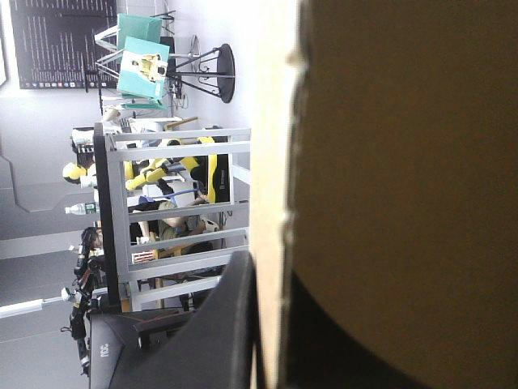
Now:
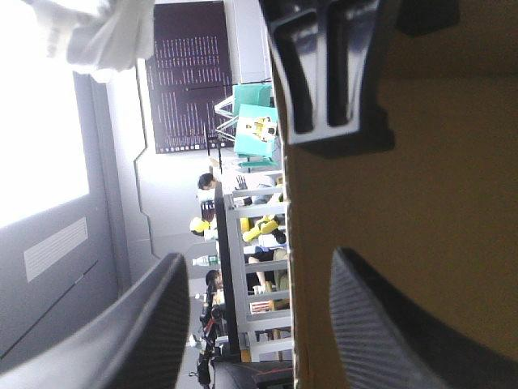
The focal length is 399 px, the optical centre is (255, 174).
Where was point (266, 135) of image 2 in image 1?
[155, 75]
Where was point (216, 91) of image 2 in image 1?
[97, 20]
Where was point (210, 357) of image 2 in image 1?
[85, 310]
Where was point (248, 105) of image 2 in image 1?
[135, 39]
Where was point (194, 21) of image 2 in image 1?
out of view
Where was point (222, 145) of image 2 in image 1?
[103, 85]
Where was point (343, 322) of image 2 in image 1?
on the gripper
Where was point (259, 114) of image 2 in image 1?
[148, 50]
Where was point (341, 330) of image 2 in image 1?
on the gripper
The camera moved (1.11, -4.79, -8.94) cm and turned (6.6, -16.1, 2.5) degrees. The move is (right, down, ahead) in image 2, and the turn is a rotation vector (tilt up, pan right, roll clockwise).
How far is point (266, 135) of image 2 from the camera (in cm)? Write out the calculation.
In image 1: (155, 75)
Lens distortion: small
Corrected for the turn = (155, 75) rotated by (-6.6, 16.1, -2.5) degrees = (267, 127)
Shift in y = 127 - 135 = -8 px, too small to triangulate
Depth by eye: about 360.6 cm
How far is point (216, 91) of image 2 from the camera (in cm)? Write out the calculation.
In image 1: (97, 20)
Lens distortion: small
Corrected for the turn = (97, 20) rotated by (-6.6, 16.1, -2.5) degrees = (215, 83)
Shift in y = 83 - 91 = -8 px, too small to triangulate
Depth by eye: about 511.0 cm
